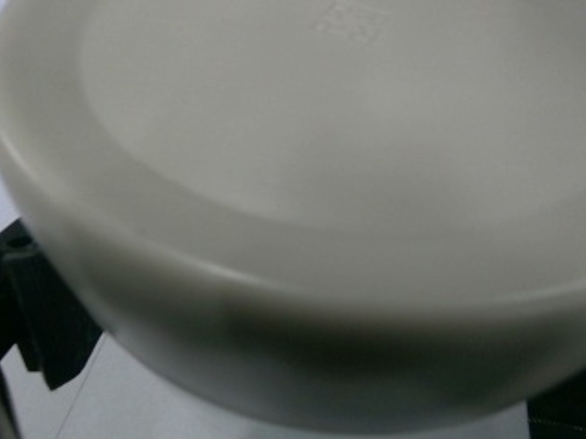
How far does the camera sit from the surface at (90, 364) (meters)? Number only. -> 0.184
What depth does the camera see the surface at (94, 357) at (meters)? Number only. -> 0.186
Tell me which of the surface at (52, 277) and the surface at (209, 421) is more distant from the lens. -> surface at (209, 421)
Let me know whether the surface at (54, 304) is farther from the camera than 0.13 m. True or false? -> False.
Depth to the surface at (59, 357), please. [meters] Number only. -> 0.079
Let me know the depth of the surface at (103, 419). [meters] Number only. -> 0.172
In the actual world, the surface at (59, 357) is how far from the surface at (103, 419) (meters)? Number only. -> 0.116
